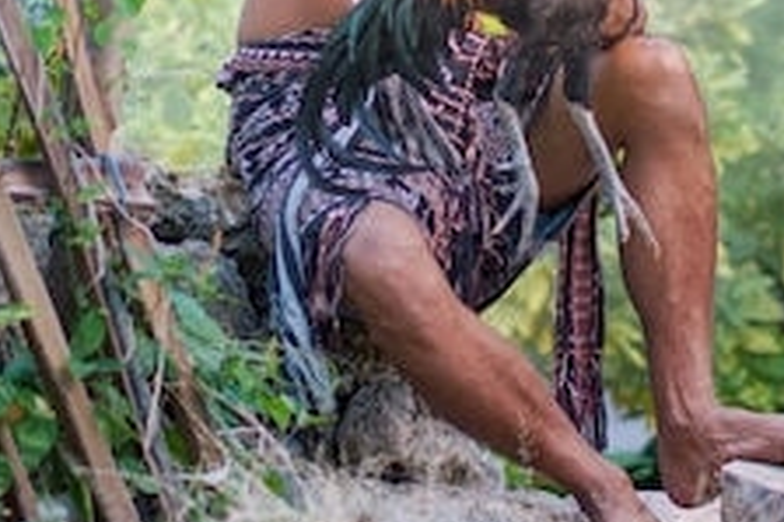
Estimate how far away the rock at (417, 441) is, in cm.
413.7
